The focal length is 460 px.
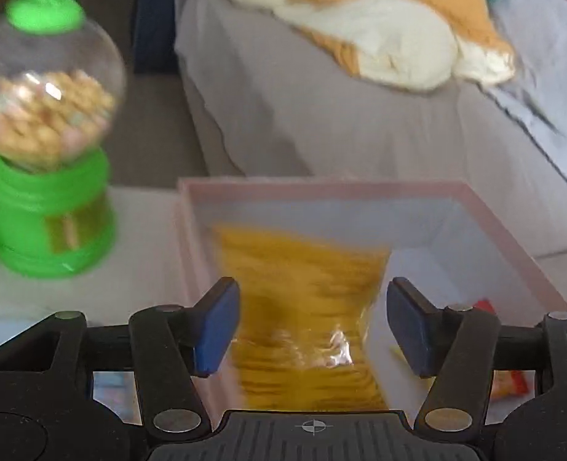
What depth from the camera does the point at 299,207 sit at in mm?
263

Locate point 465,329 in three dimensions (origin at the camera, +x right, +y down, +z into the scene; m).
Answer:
(0.037, 0.021, 0.089)

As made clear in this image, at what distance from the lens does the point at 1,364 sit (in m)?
0.08

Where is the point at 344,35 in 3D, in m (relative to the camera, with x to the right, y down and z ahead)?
(0.108, -0.352, 0.777)

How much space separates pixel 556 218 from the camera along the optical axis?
0.61m

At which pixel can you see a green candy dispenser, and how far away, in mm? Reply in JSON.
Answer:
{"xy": [43, 132], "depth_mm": 190}

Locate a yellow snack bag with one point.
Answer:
(311, 311)

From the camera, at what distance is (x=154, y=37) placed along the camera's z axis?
1458mm

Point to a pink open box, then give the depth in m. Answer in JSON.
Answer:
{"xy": [490, 233], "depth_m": 0.282}

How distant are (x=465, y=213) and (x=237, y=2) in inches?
33.43

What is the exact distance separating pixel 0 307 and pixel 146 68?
4.923ft

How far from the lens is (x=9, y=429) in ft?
0.19

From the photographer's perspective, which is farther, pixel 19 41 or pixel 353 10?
pixel 353 10

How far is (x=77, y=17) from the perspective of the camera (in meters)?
0.18

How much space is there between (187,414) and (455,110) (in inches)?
30.47

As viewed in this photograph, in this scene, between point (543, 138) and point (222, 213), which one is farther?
point (543, 138)

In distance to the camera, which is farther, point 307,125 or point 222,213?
point 307,125

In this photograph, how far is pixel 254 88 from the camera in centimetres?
73.5

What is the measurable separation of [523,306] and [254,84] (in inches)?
23.56

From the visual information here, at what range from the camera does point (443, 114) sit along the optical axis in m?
0.71
